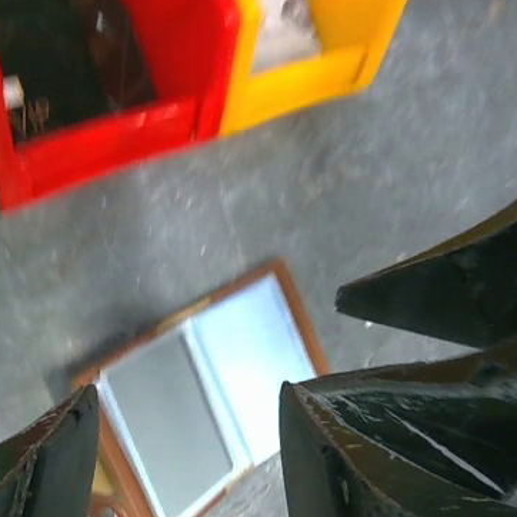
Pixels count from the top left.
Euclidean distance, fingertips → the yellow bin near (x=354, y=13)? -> Right now, the yellow bin is 26.5 centimeters from the gripper tips.
